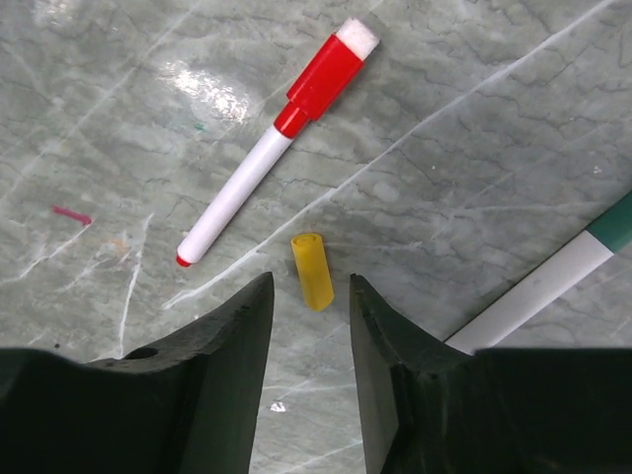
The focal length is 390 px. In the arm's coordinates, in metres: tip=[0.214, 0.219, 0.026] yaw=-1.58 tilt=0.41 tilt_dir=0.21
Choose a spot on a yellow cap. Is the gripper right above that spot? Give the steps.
Yellow cap: pixel (308, 247)
Spot straight below the gripper: (312, 272)
Gap right in the image ≈ -0.001 m
Gap up in the image ≈ 0.011 m
Image right, in the arm's axes = (cos(yaw), sin(yaw)) = (cos(-1.58), sin(-1.58)) = (-0.009, -1.000)
Image up, in the arm's axes = (-sin(yaw), cos(yaw)) = (1.000, -0.009)
Move = gap right × image right + gap up × image up = -0.001 × (-0.009, -1.000) + 0.011 × (1.000, -0.009) = (0.011, 0.001) m
New position = tip + move = (0.214, 0.219) + (0.011, 0.001) = (0.225, 0.220) m
Length of the move = √(0.011² + 0.001²) = 0.011 m
Lined up (within 0.02 m)? 0.011 < 0.02, so yes
